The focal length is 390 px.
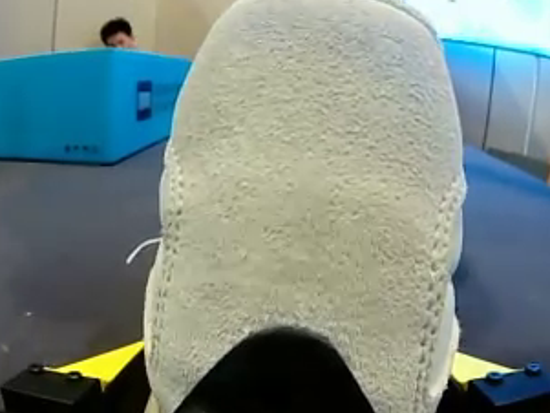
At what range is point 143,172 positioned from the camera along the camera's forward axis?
16.53 inches

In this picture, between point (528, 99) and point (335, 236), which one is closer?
point (335, 236)

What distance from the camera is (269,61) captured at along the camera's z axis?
0.230ft

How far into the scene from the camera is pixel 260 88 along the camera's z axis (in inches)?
2.77

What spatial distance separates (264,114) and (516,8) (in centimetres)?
210.3

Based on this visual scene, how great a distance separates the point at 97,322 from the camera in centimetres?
16.2

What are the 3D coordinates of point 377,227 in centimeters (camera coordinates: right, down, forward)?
(1.9, 0.4, 6.9)

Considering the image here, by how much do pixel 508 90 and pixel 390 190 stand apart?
92.41 inches

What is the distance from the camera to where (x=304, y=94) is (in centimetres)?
6.9

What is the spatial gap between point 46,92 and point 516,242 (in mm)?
539

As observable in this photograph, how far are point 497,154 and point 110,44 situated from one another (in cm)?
226.3

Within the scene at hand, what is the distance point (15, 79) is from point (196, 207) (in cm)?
49.3

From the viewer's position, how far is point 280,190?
0.070 m

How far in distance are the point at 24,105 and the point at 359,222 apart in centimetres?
50.6

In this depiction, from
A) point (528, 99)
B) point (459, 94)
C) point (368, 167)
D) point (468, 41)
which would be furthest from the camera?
point (459, 94)

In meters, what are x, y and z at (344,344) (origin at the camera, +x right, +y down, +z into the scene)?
(0.013, 0.026, 0.069)

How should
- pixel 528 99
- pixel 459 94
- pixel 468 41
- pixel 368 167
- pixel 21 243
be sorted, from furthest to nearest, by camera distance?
pixel 459 94
pixel 528 99
pixel 468 41
pixel 21 243
pixel 368 167

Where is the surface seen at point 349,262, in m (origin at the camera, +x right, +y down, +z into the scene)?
(0.014, 0.010, 0.069)

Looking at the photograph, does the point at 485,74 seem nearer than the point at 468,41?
No

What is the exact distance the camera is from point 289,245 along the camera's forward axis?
0.070 metres

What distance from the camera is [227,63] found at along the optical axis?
0.239 ft

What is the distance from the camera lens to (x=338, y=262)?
0.069 meters

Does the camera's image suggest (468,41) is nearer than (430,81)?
No
